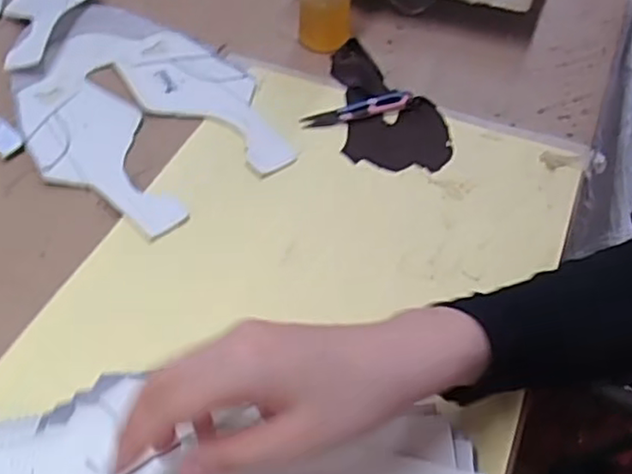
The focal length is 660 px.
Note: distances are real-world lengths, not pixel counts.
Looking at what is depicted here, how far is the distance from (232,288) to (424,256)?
0.462 feet

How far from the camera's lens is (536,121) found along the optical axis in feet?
1.92

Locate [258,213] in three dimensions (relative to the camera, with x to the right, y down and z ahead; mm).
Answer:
(-44, -18, 507)

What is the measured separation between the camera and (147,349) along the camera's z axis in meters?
0.43

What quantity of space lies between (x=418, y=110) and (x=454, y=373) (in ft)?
1.05

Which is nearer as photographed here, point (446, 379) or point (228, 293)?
point (446, 379)

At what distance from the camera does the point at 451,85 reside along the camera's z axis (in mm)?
614

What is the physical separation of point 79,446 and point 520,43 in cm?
54.6

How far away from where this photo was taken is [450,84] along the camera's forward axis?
2.013 feet

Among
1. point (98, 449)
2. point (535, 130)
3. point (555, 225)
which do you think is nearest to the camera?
point (98, 449)

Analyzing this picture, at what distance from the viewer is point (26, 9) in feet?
2.14

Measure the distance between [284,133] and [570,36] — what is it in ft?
1.05

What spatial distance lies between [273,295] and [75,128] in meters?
0.25

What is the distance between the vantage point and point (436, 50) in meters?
0.65

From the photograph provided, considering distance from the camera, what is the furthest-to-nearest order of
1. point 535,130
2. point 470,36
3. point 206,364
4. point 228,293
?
point 470,36
point 535,130
point 228,293
point 206,364

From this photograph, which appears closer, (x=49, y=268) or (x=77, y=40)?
(x=49, y=268)

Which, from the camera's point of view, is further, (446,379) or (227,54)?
(227,54)

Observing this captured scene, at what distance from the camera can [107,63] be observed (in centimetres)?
61.2

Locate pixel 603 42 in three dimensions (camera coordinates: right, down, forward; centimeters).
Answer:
(28.1, -19.0, 65.7)

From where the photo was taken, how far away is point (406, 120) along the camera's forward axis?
0.57m

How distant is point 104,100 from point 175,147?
3.39 inches

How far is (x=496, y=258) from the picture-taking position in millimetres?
478

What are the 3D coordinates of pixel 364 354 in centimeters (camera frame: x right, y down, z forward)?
(2.3, 5.4, 30.1)
